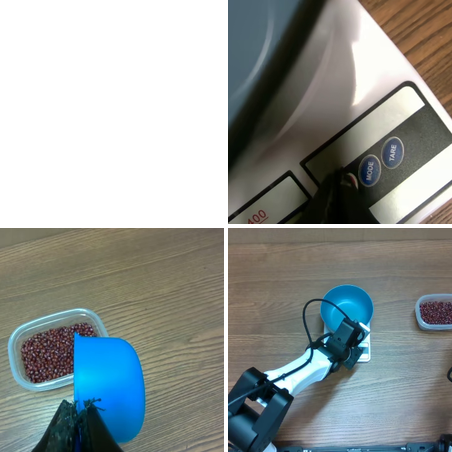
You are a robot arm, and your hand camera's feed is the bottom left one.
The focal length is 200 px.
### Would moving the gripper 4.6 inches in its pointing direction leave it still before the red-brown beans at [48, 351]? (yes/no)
Yes.

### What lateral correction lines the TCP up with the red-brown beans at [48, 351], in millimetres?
left by 59

